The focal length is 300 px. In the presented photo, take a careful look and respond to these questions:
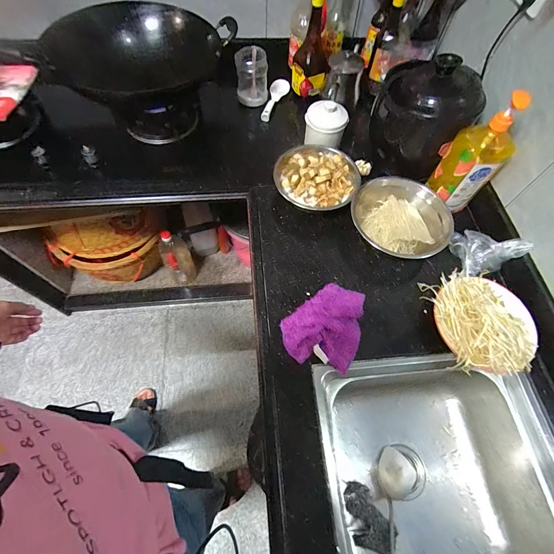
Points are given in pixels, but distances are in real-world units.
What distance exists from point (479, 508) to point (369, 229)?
67.9cm

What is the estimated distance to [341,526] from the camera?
504 mm

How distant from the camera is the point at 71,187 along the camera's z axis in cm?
78.6

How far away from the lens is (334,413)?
747 mm

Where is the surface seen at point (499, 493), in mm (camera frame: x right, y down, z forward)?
(476, 463, 652)

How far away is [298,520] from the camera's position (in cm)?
50.1

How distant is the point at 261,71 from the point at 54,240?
2.993ft

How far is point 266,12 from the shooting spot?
1.00 m

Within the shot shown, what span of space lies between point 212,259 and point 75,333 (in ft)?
2.20

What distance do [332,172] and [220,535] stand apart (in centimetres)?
123.9

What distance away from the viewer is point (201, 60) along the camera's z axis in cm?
92.7

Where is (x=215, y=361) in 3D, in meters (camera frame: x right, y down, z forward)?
(-0.262, 0.362, 1.309)

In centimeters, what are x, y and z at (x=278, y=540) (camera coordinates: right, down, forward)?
(0.2, 42.6, 49.3)

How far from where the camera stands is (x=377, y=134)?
30.91 inches

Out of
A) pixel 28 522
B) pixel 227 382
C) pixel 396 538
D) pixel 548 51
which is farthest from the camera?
pixel 227 382

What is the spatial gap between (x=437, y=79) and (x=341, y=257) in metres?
0.45

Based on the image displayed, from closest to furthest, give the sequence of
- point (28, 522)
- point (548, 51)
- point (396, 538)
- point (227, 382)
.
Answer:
point (28, 522)
point (548, 51)
point (396, 538)
point (227, 382)

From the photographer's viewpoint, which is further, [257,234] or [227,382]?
[227,382]

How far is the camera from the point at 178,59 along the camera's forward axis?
2.970 ft

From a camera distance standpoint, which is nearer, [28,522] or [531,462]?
[28,522]

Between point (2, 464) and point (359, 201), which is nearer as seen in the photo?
point (2, 464)

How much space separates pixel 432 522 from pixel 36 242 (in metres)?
1.45

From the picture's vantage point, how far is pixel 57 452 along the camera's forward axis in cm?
24.5
